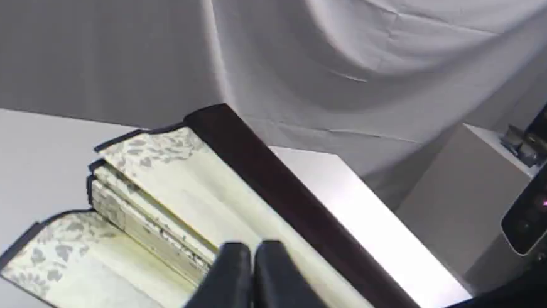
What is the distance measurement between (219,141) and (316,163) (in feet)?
1.551

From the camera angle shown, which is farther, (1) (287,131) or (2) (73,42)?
(1) (287,131)

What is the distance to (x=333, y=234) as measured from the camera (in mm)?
304

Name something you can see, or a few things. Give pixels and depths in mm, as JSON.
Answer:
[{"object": "fan", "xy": [153, 203], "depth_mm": 273}]

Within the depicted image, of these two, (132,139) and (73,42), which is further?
(73,42)

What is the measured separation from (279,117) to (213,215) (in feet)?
4.437

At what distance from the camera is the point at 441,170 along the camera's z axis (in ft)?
7.278

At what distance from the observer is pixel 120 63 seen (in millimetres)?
1269

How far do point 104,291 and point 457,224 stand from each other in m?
2.043

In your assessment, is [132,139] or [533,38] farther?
[533,38]

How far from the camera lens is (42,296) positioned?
0.249 m

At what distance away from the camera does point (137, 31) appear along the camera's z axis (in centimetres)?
125.2

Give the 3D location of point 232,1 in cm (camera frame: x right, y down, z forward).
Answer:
(-9.7, -36.3, 133.9)

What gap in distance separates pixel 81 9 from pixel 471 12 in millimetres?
1223

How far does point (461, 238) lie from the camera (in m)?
2.126

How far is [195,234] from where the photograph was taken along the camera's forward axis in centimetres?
26.4

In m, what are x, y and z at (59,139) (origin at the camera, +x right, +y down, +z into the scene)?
(-0.199, -0.014, 0.520)

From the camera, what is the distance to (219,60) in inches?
55.79
